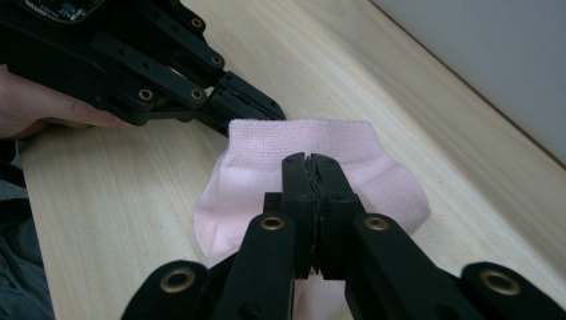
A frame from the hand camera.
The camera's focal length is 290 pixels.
The spot at pixel (311, 246) vs the sock near (381, 186): is the first one nearer the camera? Format: JSON
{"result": true}
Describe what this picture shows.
Two black grippers are at a pale pink sock lying on a light wood-grain surface, with part of a person's hand at the left edge.
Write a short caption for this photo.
Robot grippers over a pink sock
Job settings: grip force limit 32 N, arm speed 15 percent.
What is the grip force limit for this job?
The grip force limit is 32 N.
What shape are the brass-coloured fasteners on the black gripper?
Round, like small rings
